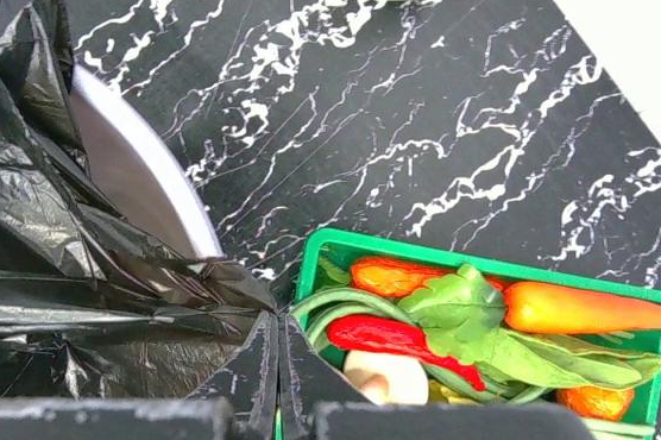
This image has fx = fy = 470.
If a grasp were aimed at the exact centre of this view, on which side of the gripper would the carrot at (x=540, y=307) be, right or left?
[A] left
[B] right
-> B
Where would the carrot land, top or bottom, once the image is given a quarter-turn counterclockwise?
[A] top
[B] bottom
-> A
